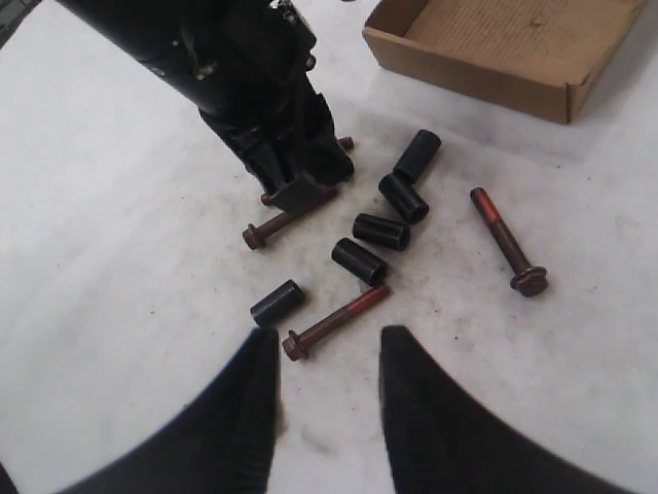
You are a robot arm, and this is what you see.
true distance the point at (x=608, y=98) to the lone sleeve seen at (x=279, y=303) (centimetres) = 25
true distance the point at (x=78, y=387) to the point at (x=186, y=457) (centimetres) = 37
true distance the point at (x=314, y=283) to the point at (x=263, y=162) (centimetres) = 10
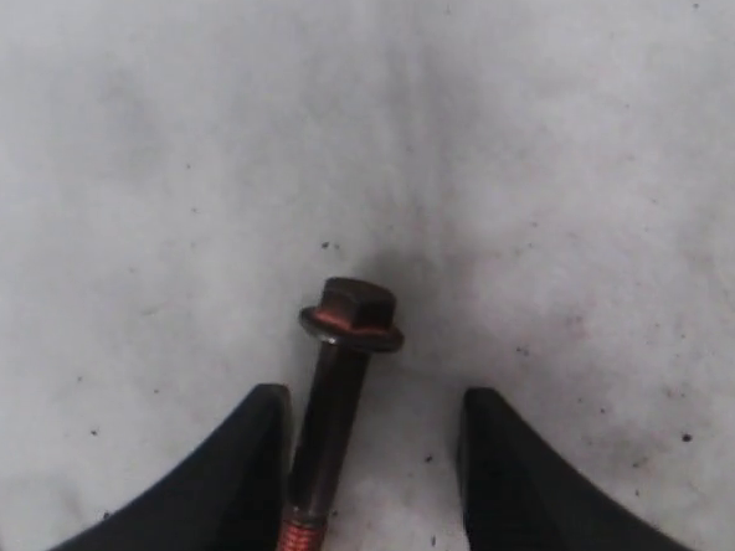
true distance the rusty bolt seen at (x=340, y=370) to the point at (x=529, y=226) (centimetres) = 5
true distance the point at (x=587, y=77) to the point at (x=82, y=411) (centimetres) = 13
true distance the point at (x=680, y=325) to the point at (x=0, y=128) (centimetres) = 15
